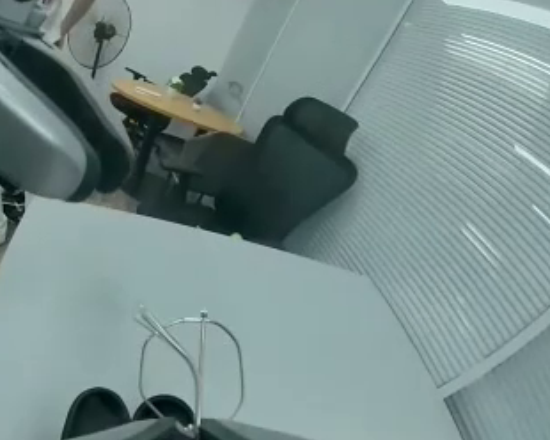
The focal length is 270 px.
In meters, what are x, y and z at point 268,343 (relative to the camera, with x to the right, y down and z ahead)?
(-0.003, 0.197, 0.406)

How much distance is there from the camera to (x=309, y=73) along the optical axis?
1.48 metres

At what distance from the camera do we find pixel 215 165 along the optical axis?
1.32m

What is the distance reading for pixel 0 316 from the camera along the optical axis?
0.18m

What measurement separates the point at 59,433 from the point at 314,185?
1059 millimetres

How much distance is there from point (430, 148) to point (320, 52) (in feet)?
2.92

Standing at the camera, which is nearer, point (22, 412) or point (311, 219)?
point (22, 412)

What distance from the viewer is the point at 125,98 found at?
2053 mm

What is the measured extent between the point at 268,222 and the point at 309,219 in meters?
0.20

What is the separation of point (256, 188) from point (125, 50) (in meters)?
2.19

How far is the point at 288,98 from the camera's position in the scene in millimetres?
1593

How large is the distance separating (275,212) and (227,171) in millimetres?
368

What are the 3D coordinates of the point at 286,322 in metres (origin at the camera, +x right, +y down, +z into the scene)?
(0.027, 0.184, 0.475)

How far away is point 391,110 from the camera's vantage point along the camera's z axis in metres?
1.04

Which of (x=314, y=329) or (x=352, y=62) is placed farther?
(x=352, y=62)

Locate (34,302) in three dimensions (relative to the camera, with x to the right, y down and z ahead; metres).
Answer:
(-0.283, 0.088, 0.223)

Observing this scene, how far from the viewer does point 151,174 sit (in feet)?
7.01

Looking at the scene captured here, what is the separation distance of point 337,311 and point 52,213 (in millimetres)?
628

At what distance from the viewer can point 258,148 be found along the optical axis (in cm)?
127.7

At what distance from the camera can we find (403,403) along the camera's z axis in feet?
1.60

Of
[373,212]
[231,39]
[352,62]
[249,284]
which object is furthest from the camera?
[231,39]

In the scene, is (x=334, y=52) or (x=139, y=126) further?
(x=139, y=126)

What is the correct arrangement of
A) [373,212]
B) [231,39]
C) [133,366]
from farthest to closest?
[231,39], [373,212], [133,366]
